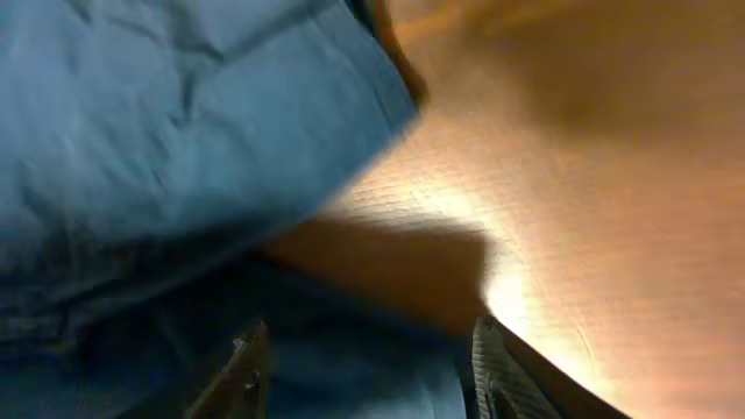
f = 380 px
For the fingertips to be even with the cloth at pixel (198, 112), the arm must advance 11.7 cm.
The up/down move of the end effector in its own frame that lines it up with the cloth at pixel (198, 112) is 3.7 cm up.
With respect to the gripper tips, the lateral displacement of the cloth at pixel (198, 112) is 8.6 cm to the left.
